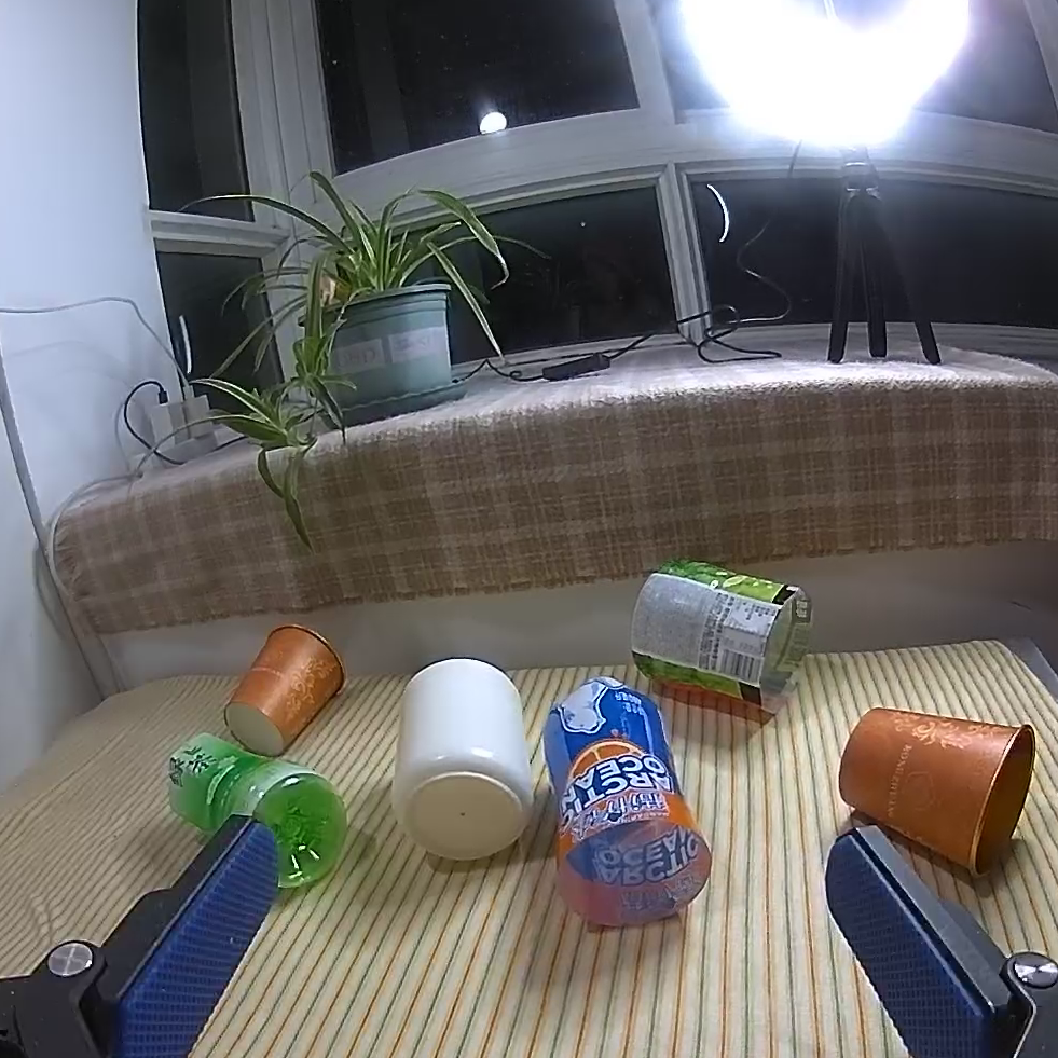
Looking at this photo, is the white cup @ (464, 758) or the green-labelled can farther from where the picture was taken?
The green-labelled can
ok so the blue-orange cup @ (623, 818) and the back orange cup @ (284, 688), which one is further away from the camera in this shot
The back orange cup
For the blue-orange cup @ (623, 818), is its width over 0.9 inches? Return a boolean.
True
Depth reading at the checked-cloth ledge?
17.8 inches
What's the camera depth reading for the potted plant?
21.7 inches
